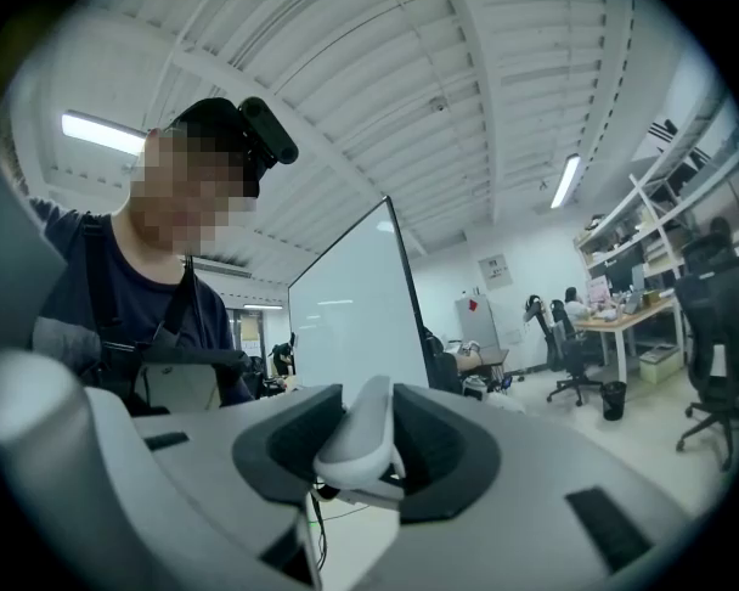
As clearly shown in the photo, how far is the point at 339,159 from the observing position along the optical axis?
1458 millimetres

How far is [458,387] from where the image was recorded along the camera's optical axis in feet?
3.694

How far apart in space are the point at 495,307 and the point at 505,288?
369 mm

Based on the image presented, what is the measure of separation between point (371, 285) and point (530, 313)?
2.153 m

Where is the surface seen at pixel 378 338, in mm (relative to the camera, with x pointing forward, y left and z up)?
(704, -36, -169)

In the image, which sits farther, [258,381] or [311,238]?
[311,238]

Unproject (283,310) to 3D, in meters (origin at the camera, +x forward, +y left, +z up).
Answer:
(4.905, 2.426, -0.440)

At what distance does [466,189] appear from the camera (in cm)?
225.7

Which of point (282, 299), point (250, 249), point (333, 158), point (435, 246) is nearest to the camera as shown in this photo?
point (333, 158)

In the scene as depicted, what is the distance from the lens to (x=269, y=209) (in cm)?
205.9

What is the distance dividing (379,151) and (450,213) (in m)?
1.773

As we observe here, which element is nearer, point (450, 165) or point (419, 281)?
point (450, 165)

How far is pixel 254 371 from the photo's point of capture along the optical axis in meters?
1.434

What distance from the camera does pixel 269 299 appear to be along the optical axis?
4.746 m

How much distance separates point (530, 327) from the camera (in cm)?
250.8

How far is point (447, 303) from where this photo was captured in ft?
11.073

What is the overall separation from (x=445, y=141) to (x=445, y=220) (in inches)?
63.55

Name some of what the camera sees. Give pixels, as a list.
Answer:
- handle [360,421]
